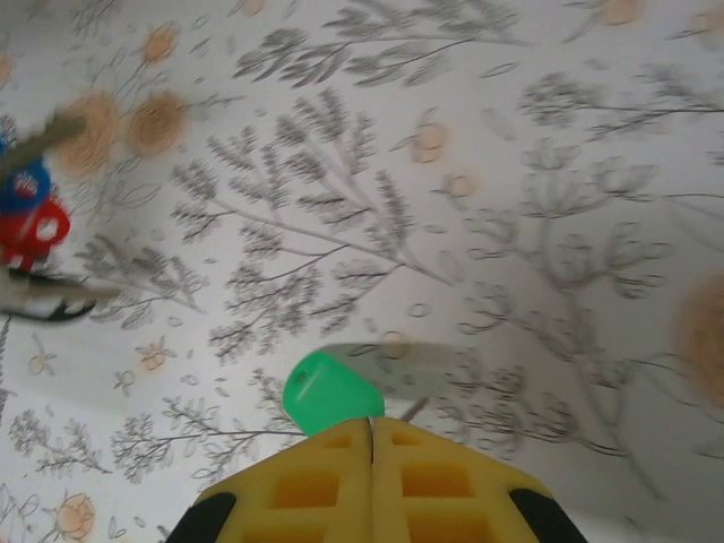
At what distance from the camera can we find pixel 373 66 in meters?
0.158

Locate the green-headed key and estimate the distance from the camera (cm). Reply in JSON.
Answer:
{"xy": [330, 391], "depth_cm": 12.8}

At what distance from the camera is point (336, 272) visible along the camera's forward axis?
0.151 metres

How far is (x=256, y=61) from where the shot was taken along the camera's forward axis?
6.89 inches

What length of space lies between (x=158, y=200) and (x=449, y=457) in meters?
0.159

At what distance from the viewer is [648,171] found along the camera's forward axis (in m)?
0.124

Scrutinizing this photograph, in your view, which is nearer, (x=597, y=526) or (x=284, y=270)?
(x=597, y=526)

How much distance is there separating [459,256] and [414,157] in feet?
0.121

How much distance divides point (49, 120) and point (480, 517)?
0.250 meters

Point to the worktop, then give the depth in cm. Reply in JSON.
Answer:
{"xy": [509, 170], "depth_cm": 13.7}

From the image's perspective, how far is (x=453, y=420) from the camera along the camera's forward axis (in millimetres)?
132

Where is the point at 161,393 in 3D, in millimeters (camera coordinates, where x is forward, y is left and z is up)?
(167, 78, -46)

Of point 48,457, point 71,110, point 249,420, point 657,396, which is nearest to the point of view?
point 657,396

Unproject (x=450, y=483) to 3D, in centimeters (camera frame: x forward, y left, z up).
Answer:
(7.2, -1.4, -3.5)

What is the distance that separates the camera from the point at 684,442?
0.369ft

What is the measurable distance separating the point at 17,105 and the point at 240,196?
14.8 cm

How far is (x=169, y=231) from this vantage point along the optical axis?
0.580 ft

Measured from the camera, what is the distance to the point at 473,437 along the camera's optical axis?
0.129 metres

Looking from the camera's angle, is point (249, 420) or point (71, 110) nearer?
point (249, 420)
